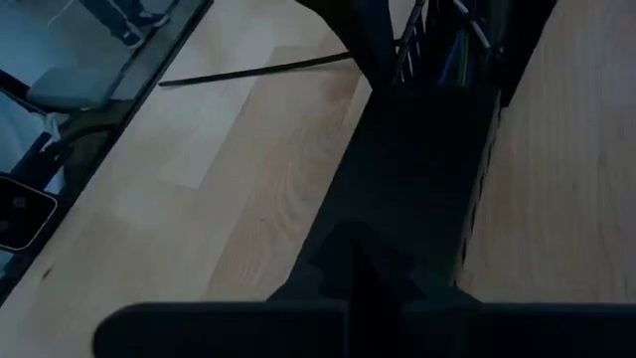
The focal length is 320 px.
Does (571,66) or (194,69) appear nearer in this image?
(571,66)

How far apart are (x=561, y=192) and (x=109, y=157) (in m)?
0.298

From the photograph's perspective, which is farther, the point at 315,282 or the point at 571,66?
the point at 571,66

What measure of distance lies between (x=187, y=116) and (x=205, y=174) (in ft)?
0.201

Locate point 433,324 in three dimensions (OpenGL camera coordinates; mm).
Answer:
(16, -20, -45)

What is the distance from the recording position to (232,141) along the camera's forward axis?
0.213m

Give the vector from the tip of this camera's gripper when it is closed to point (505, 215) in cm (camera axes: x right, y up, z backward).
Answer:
(7.3, 0.3, -3.4)

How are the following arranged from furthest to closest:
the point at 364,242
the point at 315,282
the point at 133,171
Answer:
1. the point at 133,171
2. the point at 364,242
3. the point at 315,282

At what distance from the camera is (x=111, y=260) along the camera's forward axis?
0.205m

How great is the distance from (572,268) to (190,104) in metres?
0.252

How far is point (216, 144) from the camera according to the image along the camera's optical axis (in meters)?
0.218

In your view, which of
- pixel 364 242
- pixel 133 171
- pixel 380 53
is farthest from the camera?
pixel 133 171

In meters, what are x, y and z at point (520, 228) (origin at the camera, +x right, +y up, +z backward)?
(0.088, -0.021, -0.138)

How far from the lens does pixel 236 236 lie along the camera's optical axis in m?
0.181

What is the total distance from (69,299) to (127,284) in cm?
4.6

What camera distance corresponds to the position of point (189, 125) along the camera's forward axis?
0.237 metres

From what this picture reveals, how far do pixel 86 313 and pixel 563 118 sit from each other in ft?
0.930

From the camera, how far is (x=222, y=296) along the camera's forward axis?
168 millimetres

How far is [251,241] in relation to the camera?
0.177 metres

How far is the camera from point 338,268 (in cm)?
7.1

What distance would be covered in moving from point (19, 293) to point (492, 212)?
0.299 m

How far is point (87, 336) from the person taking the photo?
0.185m

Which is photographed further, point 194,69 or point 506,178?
point 194,69

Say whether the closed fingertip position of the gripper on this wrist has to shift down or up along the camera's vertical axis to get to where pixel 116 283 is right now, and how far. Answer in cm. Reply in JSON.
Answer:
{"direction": "down", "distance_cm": 4.5}

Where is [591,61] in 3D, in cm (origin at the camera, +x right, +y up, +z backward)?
(13.9, 6.1, -16.2)

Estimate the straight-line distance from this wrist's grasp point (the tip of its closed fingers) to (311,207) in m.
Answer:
0.066

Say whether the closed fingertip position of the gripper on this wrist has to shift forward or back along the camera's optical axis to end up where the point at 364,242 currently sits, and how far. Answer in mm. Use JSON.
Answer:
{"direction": "back", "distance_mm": 22}
